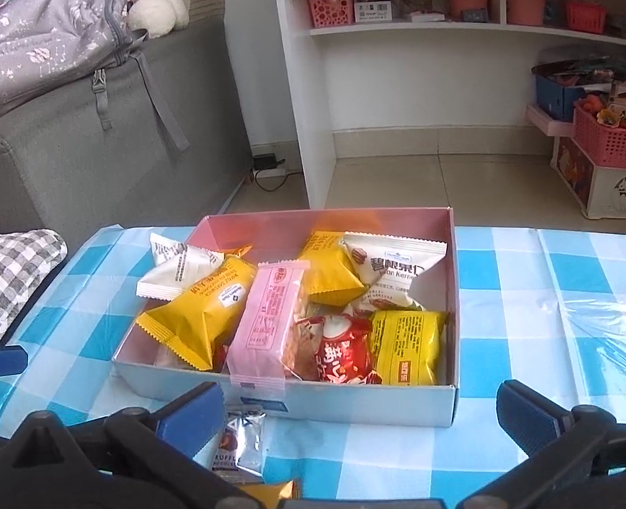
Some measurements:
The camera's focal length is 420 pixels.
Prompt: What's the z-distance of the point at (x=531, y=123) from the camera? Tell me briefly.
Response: The estimated depth of the point at (x=531, y=123) from the camera is 1.172 m.

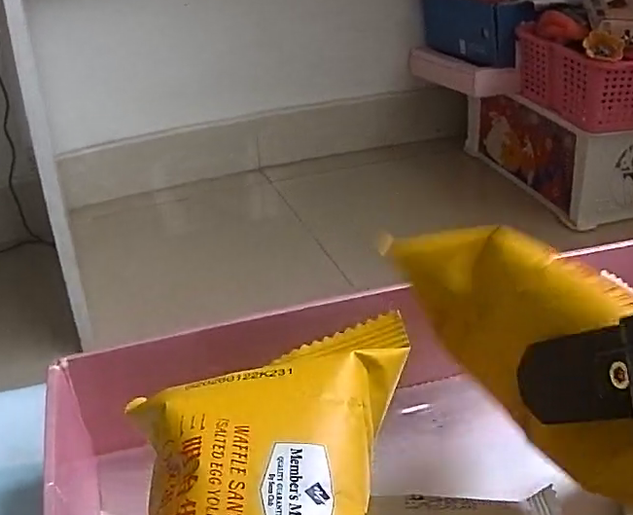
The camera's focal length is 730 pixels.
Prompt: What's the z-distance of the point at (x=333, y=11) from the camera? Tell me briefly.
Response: The estimated depth of the point at (x=333, y=11) from the camera is 1.161 m.

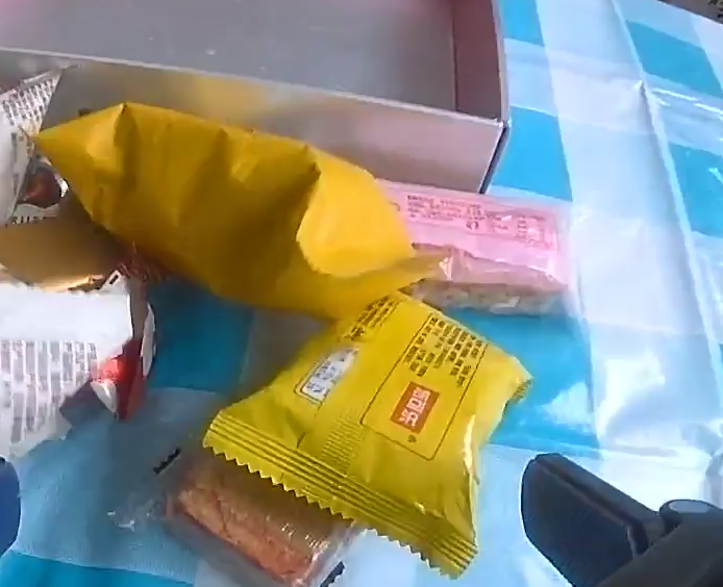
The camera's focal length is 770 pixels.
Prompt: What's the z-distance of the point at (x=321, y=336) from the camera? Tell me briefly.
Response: The estimated depth of the point at (x=321, y=336) from the camera is 0.197 m.

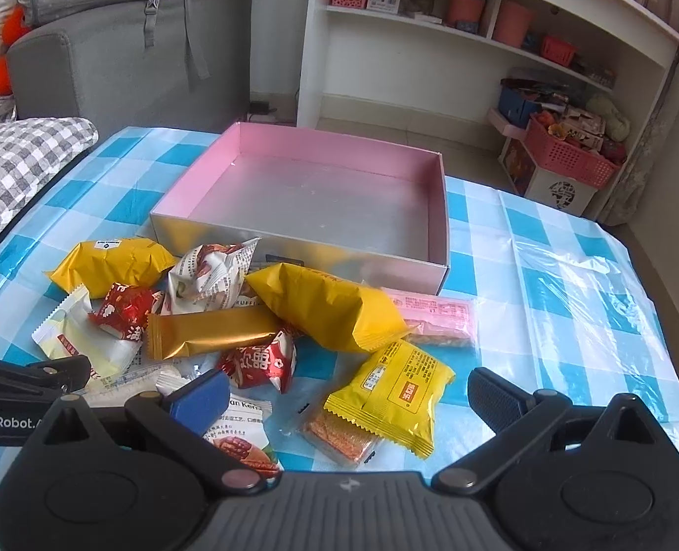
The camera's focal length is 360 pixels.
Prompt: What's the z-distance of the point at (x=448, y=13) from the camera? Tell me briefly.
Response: The estimated depth of the point at (x=448, y=13) from the camera is 0.885 m.

